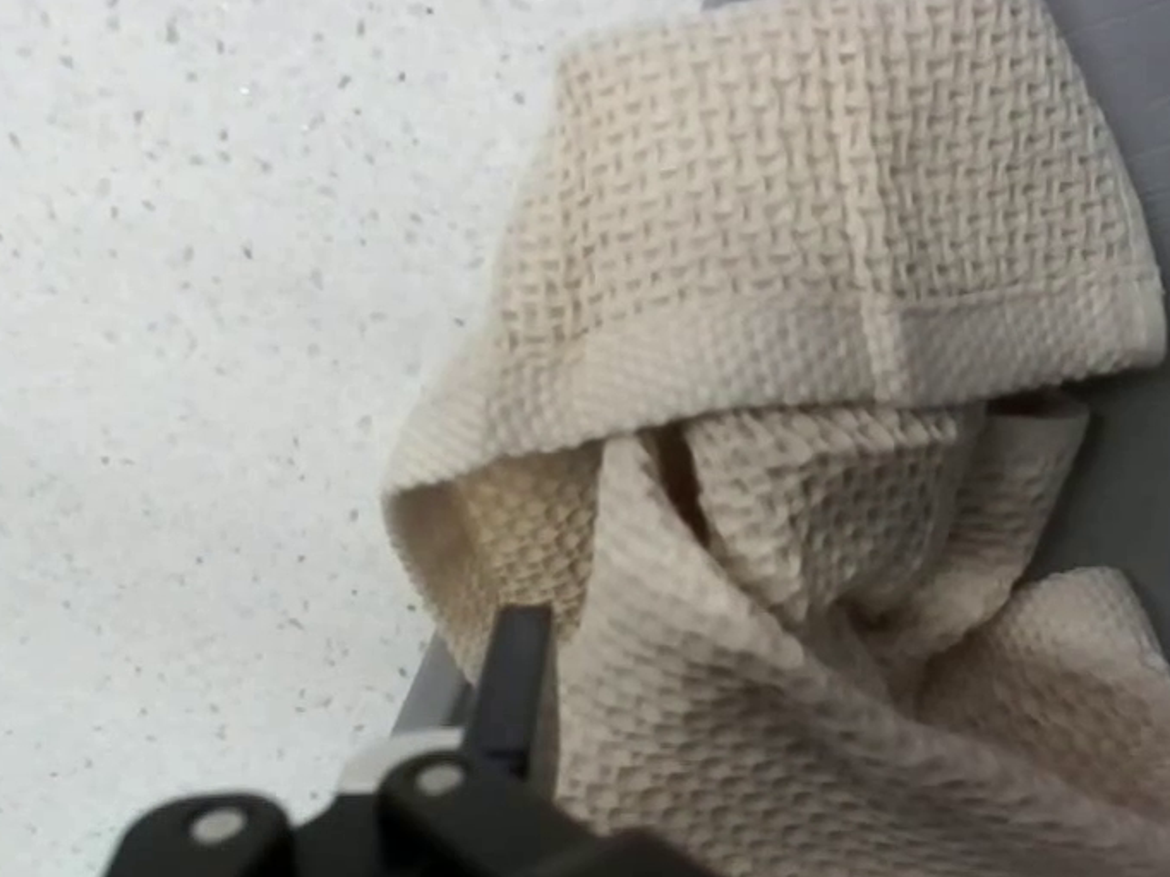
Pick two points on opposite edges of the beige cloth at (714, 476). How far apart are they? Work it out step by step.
Physical size: about 13.2 cm
Edges: (389, 519), (1081, 429)
Apparent size = sqrt((1081 - 389)^2 + (519 - 429)^2) = 698 px
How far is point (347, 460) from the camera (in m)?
0.292
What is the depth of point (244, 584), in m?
0.312
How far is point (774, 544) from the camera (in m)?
0.194
